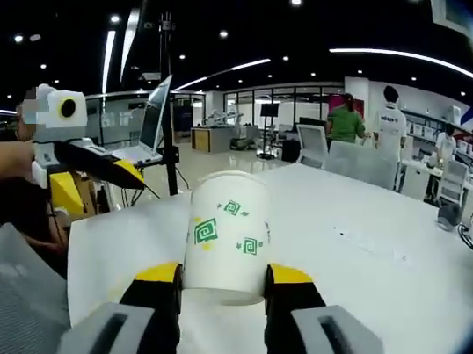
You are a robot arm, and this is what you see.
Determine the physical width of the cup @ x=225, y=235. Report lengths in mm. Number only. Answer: 52
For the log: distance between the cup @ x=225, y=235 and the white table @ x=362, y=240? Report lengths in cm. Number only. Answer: 46.2
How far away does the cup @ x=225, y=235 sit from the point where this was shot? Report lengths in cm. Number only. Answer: 10.0
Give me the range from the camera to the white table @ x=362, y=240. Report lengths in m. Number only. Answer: 0.357
